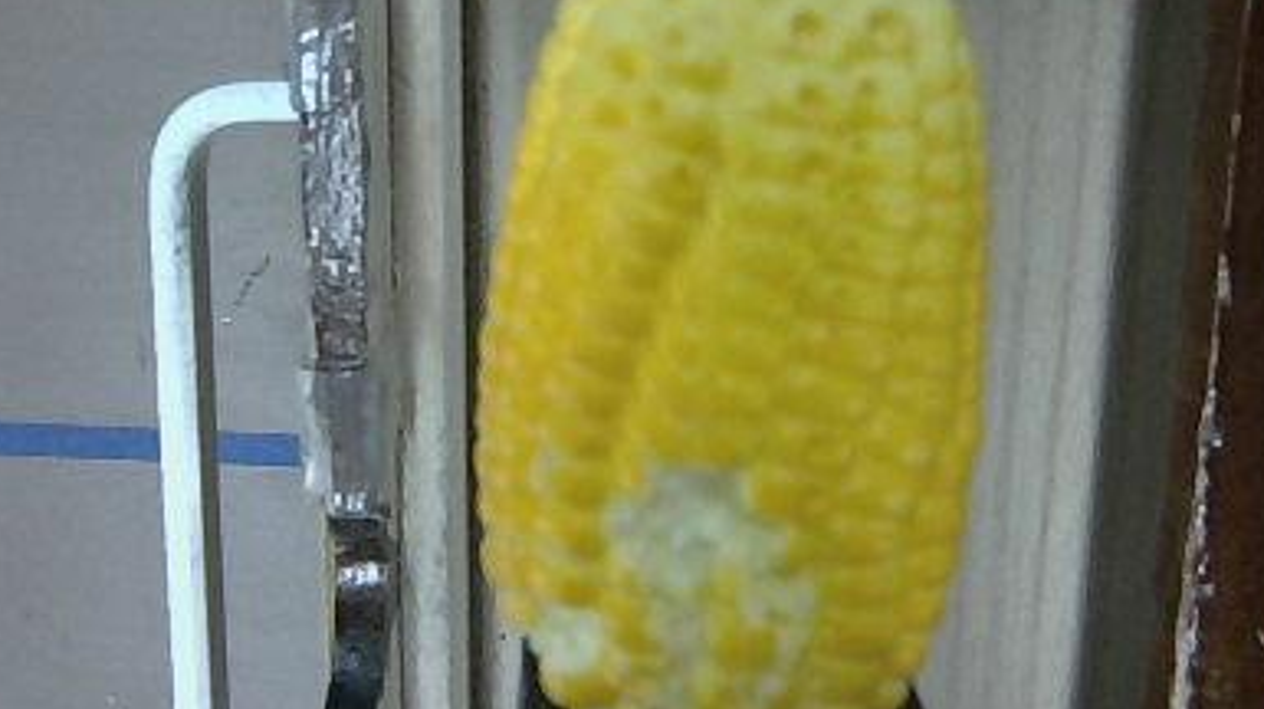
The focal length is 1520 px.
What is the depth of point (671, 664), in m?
0.121
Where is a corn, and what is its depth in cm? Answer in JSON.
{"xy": [733, 323], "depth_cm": 11.8}
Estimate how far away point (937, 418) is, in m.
0.124
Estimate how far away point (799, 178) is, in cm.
11.8
